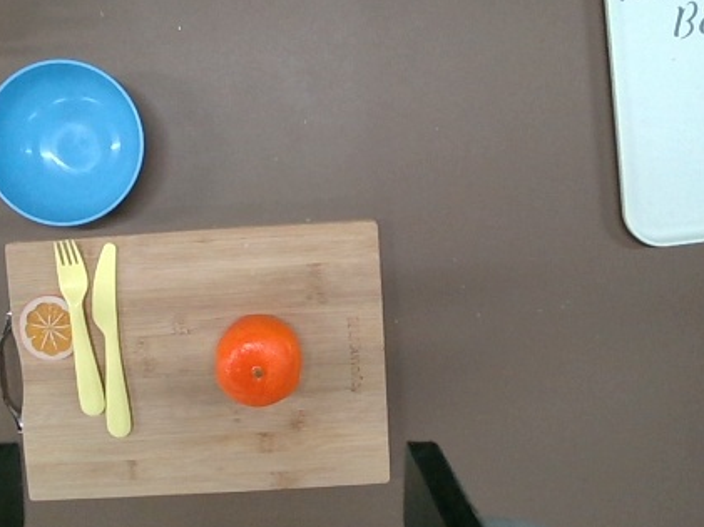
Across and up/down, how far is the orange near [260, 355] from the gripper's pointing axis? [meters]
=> right: 0.013, then down: 0.083
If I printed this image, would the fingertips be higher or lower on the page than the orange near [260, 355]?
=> lower
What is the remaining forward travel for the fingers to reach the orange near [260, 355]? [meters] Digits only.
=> 0.347
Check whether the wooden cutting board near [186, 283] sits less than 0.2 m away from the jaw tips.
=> nope
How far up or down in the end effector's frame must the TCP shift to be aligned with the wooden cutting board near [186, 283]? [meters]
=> down: 0.037
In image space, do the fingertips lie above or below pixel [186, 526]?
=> above
